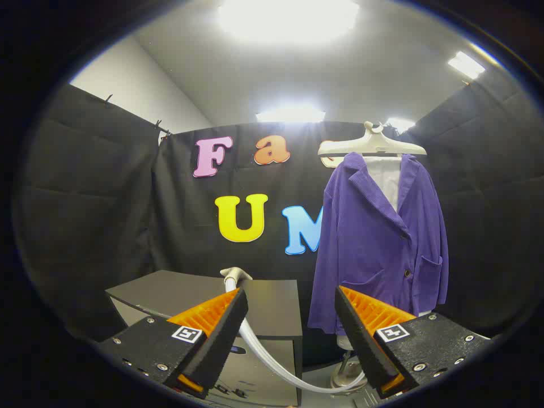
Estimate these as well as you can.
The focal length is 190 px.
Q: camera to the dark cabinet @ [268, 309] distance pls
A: 33.7cm.
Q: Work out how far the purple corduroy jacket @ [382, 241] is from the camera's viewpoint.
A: 41.0cm.
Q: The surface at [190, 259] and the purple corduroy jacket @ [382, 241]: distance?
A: 98.2cm.
